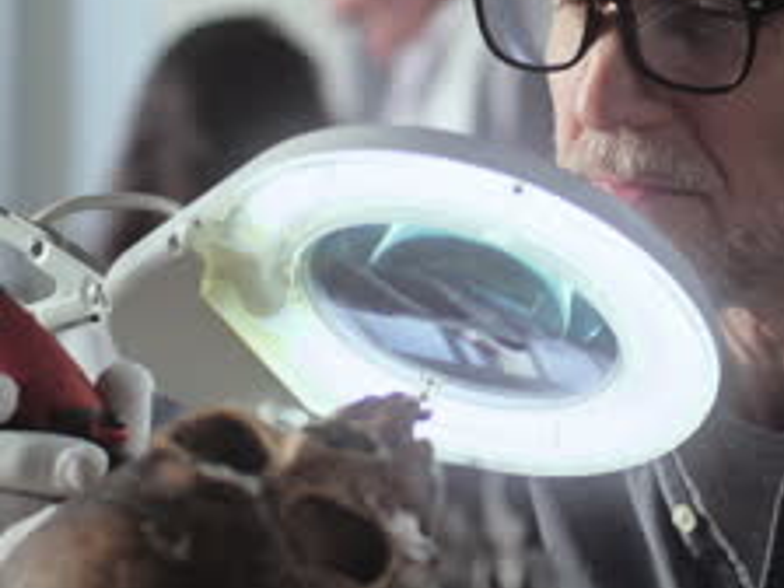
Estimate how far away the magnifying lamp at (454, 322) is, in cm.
134.3
